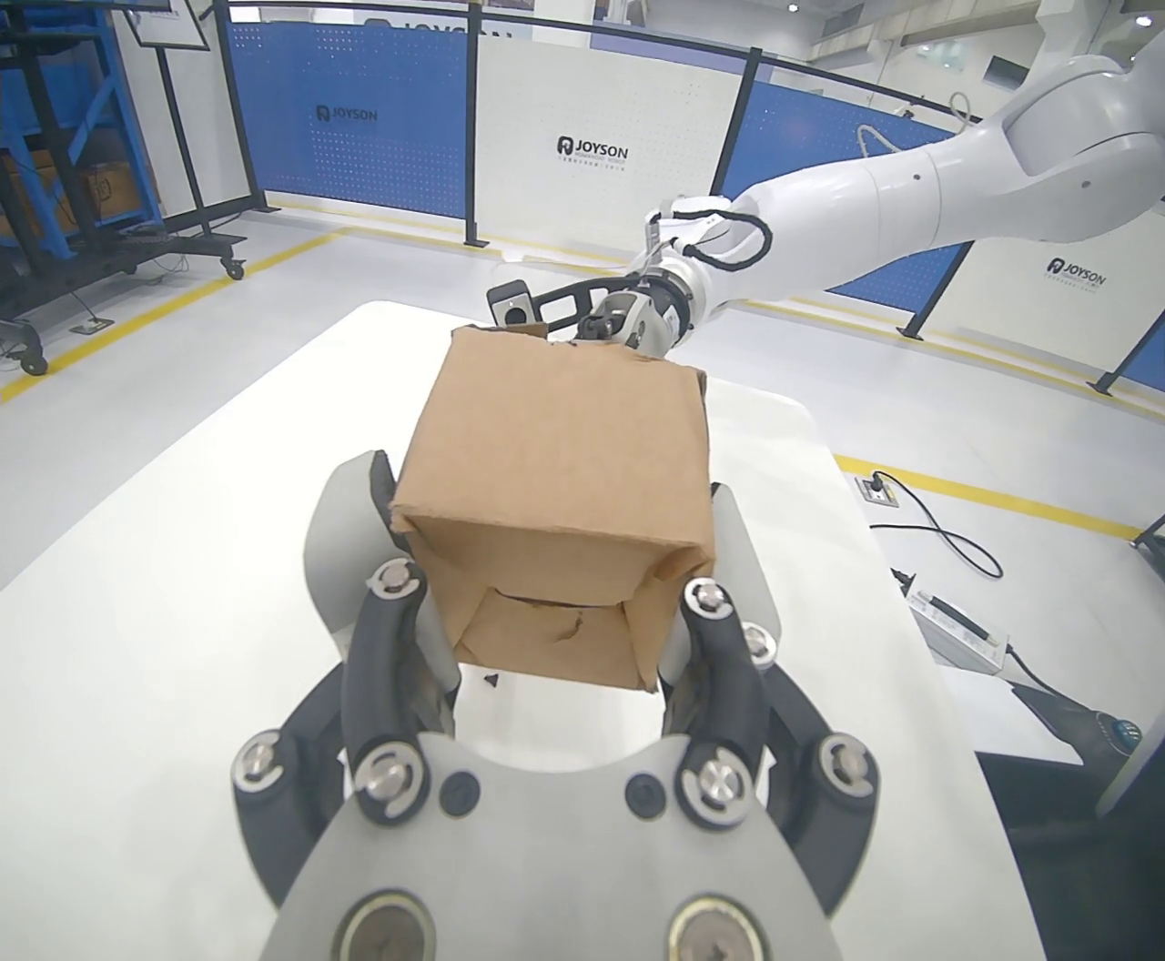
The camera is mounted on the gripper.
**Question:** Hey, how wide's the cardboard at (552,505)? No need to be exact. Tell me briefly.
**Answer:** Just about 7 cm.

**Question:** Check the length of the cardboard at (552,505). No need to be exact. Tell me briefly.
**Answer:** Estimated 10 cm.

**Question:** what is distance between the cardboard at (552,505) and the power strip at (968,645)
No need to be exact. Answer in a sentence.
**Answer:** It comes to 136 cm.

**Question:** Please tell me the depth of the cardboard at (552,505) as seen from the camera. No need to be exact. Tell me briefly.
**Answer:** 9 cm from the camera.

